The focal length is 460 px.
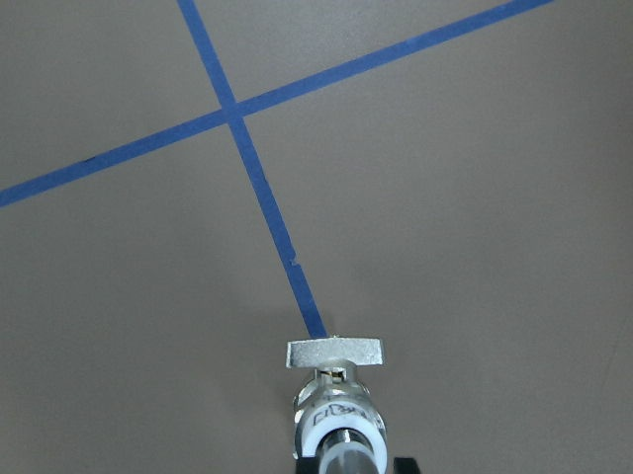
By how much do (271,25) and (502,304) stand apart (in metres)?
0.228

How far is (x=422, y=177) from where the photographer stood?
11.19 inches

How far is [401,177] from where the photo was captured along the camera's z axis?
0.932 feet

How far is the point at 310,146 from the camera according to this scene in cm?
28.5

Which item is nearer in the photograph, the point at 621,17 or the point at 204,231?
the point at 204,231

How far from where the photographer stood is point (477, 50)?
11.60 inches

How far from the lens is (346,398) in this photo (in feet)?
0.624

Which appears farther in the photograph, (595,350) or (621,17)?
(621,17)

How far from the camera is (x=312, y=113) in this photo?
28.8 centimetres

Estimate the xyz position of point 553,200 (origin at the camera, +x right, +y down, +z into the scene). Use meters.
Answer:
(0.147, -0.021, 0.284)

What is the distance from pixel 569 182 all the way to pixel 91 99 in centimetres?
30.4

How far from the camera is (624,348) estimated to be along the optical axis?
10.80 inches

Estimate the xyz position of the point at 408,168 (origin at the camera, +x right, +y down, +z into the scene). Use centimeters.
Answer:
(5.8, -4.2, 28.5)

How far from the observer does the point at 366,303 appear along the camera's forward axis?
27.5 cm

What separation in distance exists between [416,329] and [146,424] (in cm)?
16.8

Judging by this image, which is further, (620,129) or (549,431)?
(620,129)

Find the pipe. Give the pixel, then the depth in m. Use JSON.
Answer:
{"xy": [341, 459], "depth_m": 0.156}

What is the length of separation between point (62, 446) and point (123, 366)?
2.20 inches
